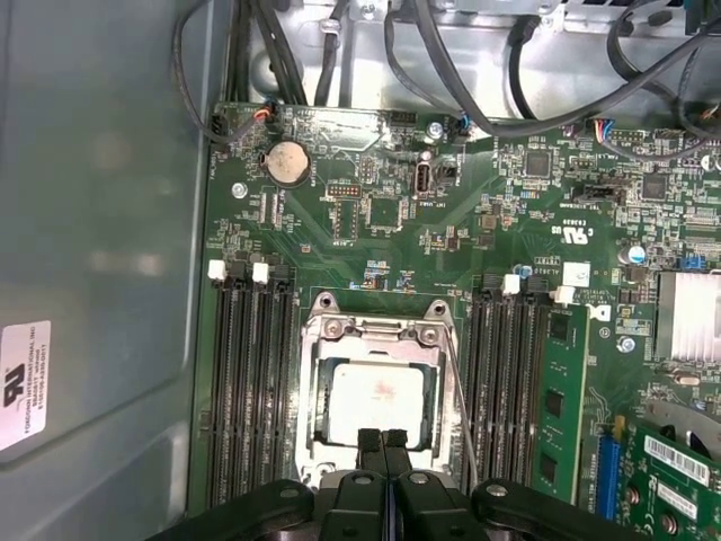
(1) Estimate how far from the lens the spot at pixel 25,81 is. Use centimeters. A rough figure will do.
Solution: 11 cm
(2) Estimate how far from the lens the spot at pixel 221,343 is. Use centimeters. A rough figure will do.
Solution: 22 cm
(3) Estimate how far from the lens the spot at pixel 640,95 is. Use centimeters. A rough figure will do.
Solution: 23 cm
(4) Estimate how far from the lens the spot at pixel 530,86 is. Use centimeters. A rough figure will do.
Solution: 23 cm
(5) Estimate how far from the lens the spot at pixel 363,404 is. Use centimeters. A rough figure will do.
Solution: 21 cm
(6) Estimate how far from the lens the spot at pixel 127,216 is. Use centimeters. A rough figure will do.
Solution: 16 cm
